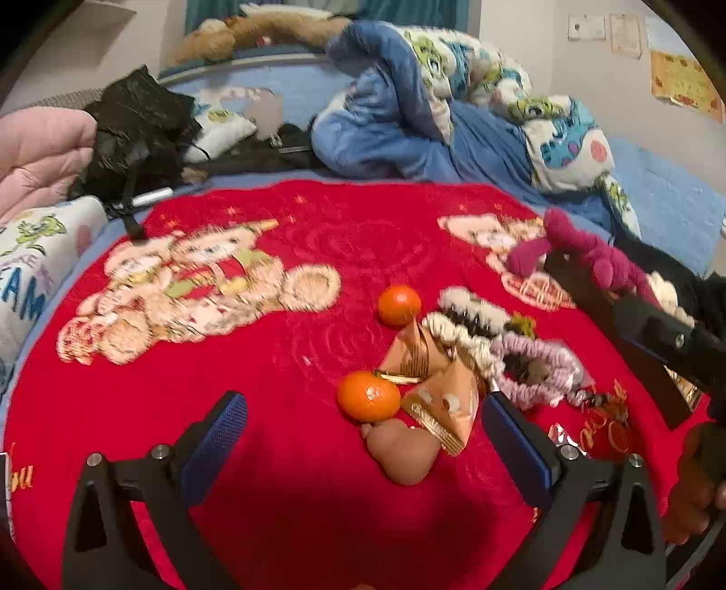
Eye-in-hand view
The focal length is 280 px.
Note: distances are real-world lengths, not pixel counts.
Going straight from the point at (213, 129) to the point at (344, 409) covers 110 cm.
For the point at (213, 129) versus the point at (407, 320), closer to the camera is the point at (407, 320).
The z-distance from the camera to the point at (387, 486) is 14 cm.
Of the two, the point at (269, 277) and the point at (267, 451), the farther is the point at (269, 277).
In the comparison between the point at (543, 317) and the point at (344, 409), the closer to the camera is the point at (344, 409).
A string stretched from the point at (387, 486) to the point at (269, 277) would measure 24 cm.
